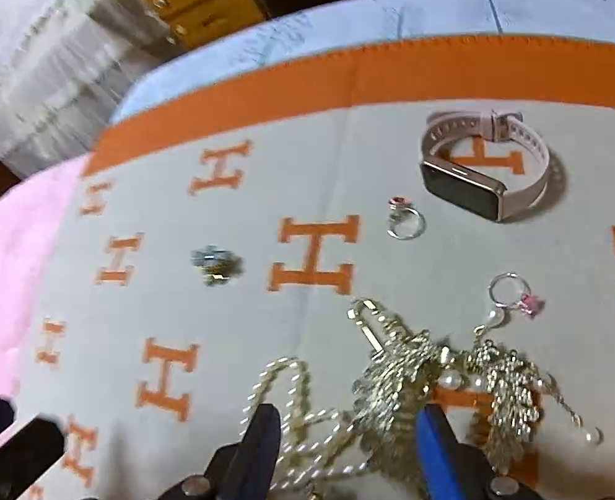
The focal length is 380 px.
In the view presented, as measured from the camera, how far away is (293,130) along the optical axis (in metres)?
0.253

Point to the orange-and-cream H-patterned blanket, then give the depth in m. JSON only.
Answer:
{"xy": [316, 186], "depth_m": 0.219}

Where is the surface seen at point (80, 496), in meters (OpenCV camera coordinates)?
(-0.174, 0.167, 0.196)

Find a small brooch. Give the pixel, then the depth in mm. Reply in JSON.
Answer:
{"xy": [217, 263], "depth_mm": 214}

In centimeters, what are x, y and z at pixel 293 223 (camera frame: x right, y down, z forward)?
(-0.8, -1.5, 21.3)

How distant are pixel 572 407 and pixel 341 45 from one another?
0.304 m

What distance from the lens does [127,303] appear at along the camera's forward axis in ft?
0.817

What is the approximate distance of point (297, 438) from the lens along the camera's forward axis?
15.5 centimetres

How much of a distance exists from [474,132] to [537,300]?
0.327 ft

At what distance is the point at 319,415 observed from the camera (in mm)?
156

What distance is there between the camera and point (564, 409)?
0.373ft

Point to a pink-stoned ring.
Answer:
(511,291)

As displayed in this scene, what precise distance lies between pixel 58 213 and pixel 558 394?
875 millimetres

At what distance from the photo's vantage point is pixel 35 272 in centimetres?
65.0

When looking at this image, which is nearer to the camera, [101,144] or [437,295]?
[437,295]

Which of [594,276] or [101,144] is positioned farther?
[101,144]

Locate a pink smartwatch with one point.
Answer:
(490,167)

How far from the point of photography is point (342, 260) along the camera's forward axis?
0.617 ft

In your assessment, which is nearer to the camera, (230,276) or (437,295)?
(437,295)

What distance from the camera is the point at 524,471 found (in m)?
0.110

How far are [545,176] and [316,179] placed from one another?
12.6 centimetres
